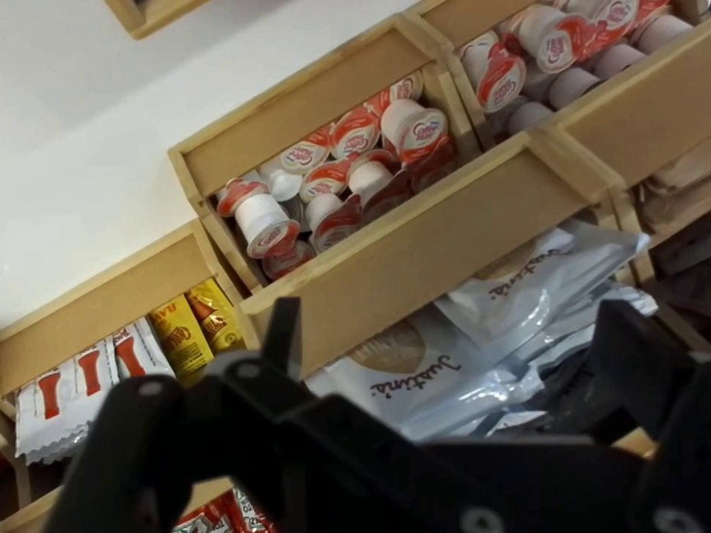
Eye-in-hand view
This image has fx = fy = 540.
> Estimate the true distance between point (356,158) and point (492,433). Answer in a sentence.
The actual distance between point (356,158) and point (492,433) is close to 205 millimeters.
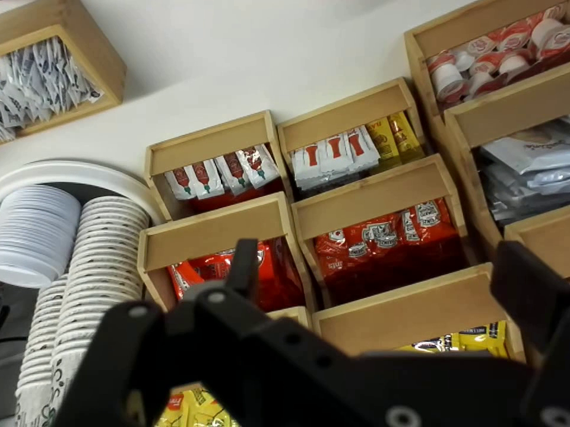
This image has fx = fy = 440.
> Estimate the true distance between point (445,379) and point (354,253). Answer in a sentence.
The actual distance between point (445,379) and point (354,253) is close to 395 millimeters.
